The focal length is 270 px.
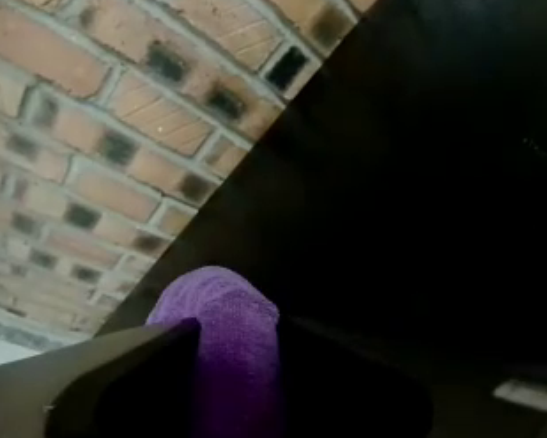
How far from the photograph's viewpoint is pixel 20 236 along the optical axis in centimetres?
28.9

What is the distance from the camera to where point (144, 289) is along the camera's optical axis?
1.214 ft

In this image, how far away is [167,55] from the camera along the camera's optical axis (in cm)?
20.6

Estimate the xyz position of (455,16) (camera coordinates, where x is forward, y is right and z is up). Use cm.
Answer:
(14.9, 14.2, 14.1)

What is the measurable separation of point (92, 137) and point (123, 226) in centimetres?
13.8

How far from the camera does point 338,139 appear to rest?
20.9 cm

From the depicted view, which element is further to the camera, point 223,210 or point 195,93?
point 223,210

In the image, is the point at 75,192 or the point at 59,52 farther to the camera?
the point at 75,192

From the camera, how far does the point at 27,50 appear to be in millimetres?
152

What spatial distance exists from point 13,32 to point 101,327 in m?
0.522

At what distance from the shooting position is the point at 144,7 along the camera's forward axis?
0.555ft

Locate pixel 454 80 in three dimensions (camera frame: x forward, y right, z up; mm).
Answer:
(145, 119, 83)

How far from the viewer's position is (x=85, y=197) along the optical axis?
283 mm

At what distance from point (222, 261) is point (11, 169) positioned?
27.7 cm

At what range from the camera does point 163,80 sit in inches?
8.69

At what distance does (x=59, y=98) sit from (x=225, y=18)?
185 mm

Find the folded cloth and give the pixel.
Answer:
(231, 389)

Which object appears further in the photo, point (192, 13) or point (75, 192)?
point (75, 192)
